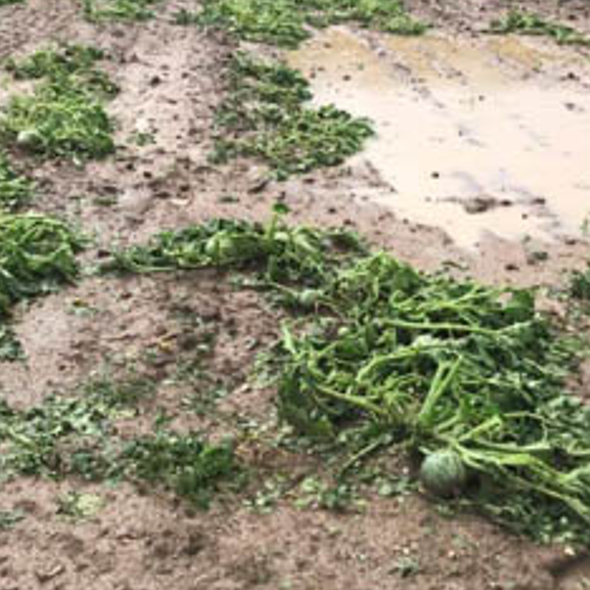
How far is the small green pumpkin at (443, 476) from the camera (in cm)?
390.8
